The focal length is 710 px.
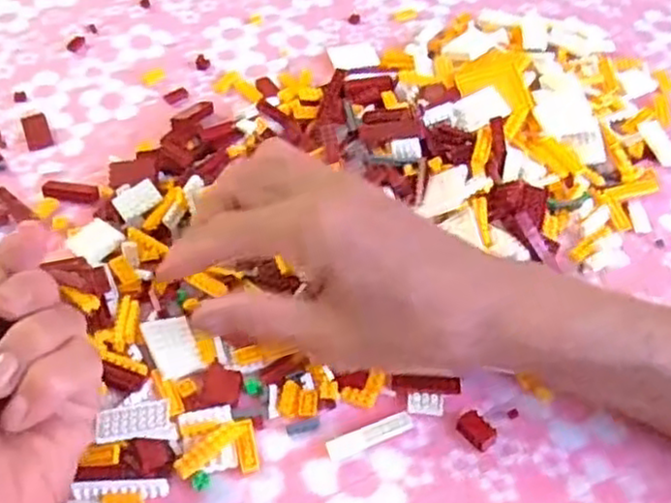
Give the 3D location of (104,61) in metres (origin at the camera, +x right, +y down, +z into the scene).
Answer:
(-0.171, -0.141, 0.522)

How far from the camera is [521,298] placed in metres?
0.289

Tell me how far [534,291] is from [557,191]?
5.83 inches

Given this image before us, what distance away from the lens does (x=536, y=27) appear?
0.519 meters

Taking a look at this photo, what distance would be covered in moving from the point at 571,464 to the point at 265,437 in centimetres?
13.6

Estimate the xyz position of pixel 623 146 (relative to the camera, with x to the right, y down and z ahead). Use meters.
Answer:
(0.179, -0.065, 0.447)

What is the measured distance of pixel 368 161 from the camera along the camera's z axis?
0.429 m

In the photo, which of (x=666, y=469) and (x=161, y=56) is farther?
(x=161, y=56)

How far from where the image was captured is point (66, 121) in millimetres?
475

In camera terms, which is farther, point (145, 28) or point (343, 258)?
point (145, 28)

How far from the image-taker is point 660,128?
1.497ft

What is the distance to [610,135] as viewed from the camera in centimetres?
45.1

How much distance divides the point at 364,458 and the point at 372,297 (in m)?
0.079

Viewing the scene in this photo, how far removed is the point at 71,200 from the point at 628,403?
32.1 cm

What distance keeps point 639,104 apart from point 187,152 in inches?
11.72

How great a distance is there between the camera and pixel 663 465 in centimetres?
31.7

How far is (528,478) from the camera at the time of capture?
1.016 ft

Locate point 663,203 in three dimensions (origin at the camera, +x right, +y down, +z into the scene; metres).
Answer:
(0.193, -0.028, 0.424)

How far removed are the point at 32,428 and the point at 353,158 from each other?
244mm

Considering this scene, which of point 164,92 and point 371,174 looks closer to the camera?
point 371,174

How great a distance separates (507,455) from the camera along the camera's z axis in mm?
316

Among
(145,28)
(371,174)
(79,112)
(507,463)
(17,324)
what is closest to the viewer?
(17,324)

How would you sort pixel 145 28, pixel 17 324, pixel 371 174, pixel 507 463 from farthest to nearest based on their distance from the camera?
pixel 145 28, pixel 371 174, pixel 507 463, pixel 17 324
